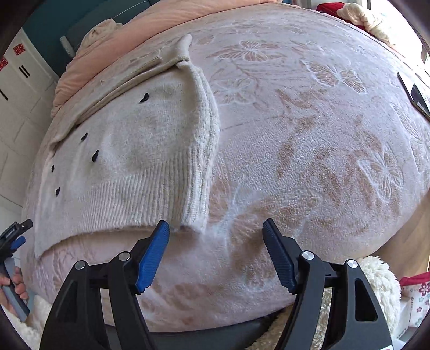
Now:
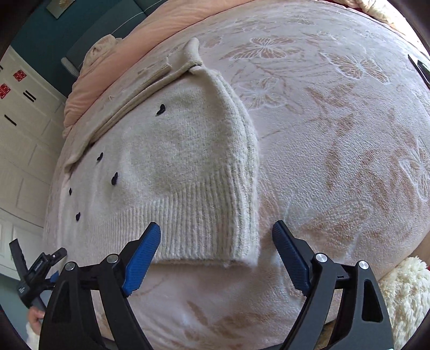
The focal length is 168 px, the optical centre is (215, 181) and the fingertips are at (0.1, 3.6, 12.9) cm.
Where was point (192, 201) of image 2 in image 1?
[157, 176]
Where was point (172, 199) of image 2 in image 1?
[141, 175]
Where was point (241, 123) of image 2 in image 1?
[208, 115]
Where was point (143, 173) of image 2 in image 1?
[120, 152]
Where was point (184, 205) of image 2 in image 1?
[150, 180]
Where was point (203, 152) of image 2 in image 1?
[173, 137]
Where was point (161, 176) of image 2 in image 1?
[135, 155]
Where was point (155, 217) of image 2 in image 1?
[125, 190]
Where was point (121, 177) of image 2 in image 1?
[101, 154]
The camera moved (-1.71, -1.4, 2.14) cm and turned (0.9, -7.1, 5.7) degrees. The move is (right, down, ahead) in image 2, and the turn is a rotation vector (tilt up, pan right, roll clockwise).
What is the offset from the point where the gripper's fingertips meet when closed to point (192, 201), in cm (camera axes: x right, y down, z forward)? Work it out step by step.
Same point in image 1: (157, 176)
Lens distortion: small
Without the rotation = (157, 176) rotated by (-0.9, 7.1, -5.7) degrees = (179, 183)
Parallax in y = 183 - 201 = -18 px
Pixels from centre = 183 - 181 = 2 px
Depth = (focal length · move down - pixels from centre · move ahead) / parallax = (168 · (-1.4) - 2 · 2.14) / (-18) = (-235.2 - 4.28) / (-18) = -239.48 / (-18) = 13.3 cm
Right of the camera = (x - centre x) · depth / focal length = (192 - 215) · 13.3 / 168 = -1.8 cm
Down from the camera = (y - centre y) · depth / focal length = (201 - 181) · 13.3 / 168 = 1.6 cm
From the fingertips = (right, down, depth) - fingertips = (-1.8, 1.6, 13.3) - (0.1, 3.6, 12.9) = (-1.9, -2.0, 0.4) cm
Would the fingertips close on that exact spot? no
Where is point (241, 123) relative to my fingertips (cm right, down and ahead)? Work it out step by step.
Same point in image 1: (208, 115)
Lens distortion: too large to triangulate
Estimated depth ≈ 14.4 cm
Right of the camera ≈ 2.4 cm
Down from the camera ≈ -5.2 cm
From the fingertips = (right, down, depth) - fingertips = (2.4, -5.2, 14.4) - (0.1, 3.6, 12.9) = (2.3, -8.8, 1.5) cm
Would the fingertips close on that exact spot? no
